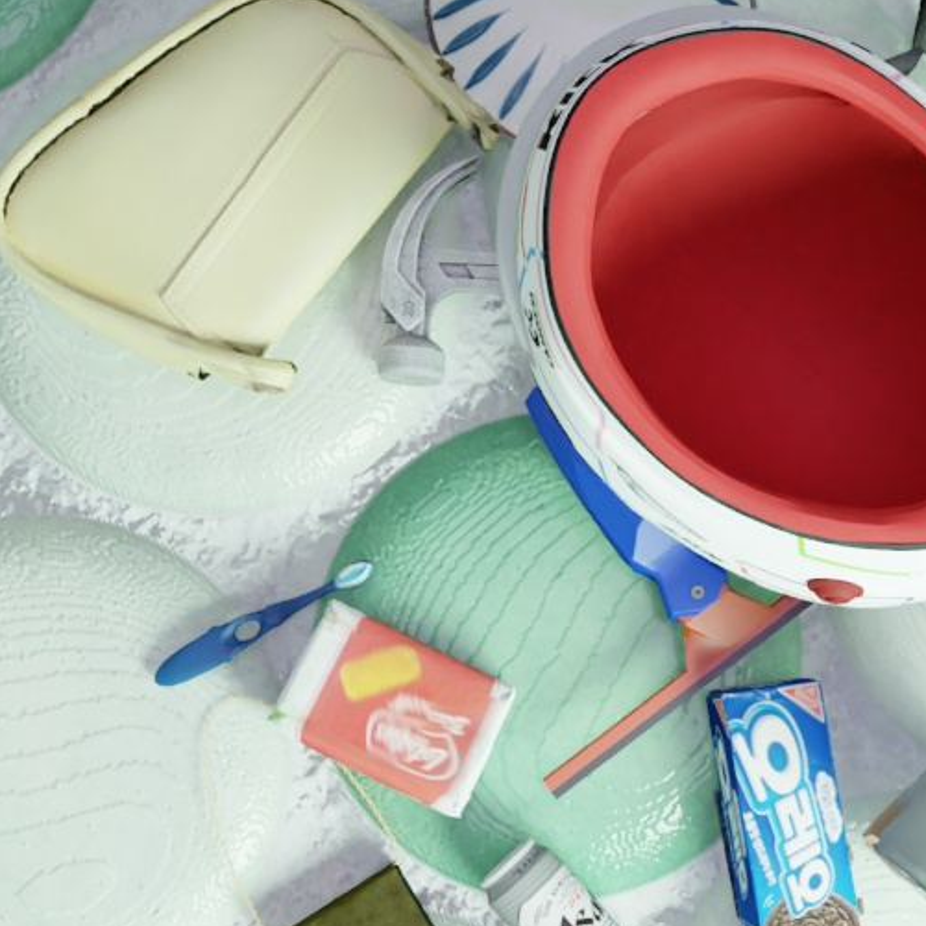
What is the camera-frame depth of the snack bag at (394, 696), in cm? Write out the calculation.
Edges: (298, 661), (489, 755)
Real span parallel to the image plane ≈ 11.4 cm
Span in pixels = √((489 − 298)² + (755 − 661)²) = 213 px
Focal length ≈ 1700 px
Depth = focal length × real span ÷ span in pixels = 1700 × 11.4 ÷ 213 = 91.0 cm
